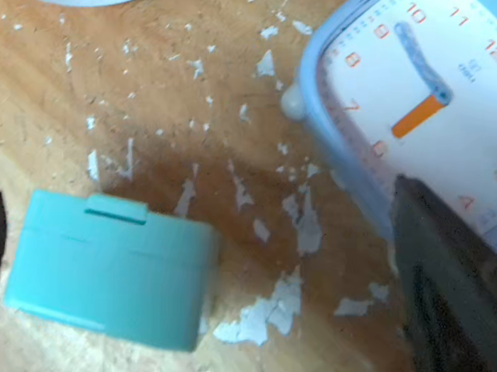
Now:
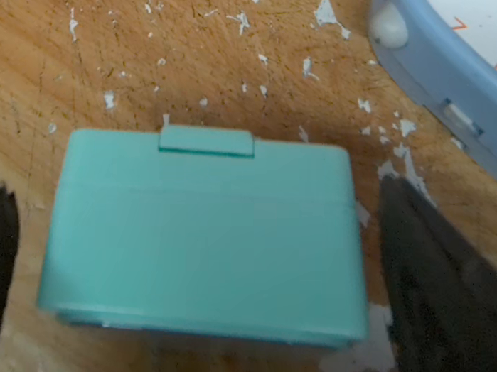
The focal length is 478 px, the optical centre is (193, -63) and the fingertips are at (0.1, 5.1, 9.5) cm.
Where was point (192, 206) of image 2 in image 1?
[100, 254]
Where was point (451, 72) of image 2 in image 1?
[329, 150]
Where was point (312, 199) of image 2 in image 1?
[177, 261]
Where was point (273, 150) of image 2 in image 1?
[158, 221]
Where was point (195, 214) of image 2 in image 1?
[102, 259]
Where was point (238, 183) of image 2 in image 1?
[131, 242]
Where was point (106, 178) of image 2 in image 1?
[49, 225]
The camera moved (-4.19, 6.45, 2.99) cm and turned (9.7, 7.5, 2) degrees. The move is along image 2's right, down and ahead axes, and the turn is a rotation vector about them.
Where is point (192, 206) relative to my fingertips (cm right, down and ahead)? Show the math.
Same point in image 1: (100, 254)
Lens distortion: small, but non-square pixels can throw off triangulation
Depth by eye ≈ 9.3 cm
Right of the camera ≈ 0.0 cm
Down from the camera ≈ 4.9 cm
From the fingertips = (right, down, depth) - fingertips = (0.0, 4.9, 9.3) - (0.1, 5.1, 9.5) = (-0.1, -0.2, -0.2) cm
Is that point where the fingertips would close? yes
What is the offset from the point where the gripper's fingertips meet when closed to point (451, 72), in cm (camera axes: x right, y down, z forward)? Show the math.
Same point in image 1: (329, 150)
Lens distortion: small
Corrected for the turn = (329, 150) rotated by (-9.7, -7.5, -2) degrees = (282, 243)
Shift in y = 243 - 72 = 171 px
Pixels from centre = 243 - (-63) = 306 px
Depth = (focal length * move down - pixels from centre * move ahead) / shift = (478 * 6.45 - 306 * 2.99) / 171 = (3083.1 - 914.94) / 171 = 2168.16 / 171 = 12.7 cm
Right of the camera ≈ 6.9 cm
Down from the camera ≈ 3.3 cm
From the fingertips = (right, down, depth) - fingertips = (6.9, 3.3, 12.7) - (0.1, 5.1, 9.5) = (6.8, -1.8, 3.2) cm
Is that point where the fingertips would close? no
